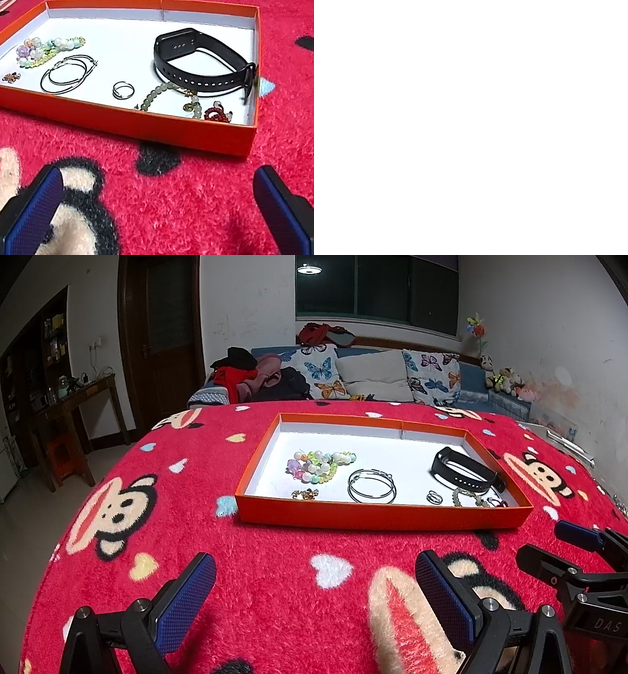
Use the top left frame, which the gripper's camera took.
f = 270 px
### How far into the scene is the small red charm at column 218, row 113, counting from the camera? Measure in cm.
The camera depth at the small red charm at column 218, row 113 is 18.6 cm.

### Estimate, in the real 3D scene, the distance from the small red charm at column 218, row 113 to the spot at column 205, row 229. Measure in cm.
Measured in 3D, the distance from the small red charm at column 218, row 113 to the spot at column 205, row 229 is 8.0 cm.

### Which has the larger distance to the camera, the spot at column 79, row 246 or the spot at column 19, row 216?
Of the spot at column 79, row 246 and the spot at column 19, row 216, the camera is farther from the spot at column 79, row 246.

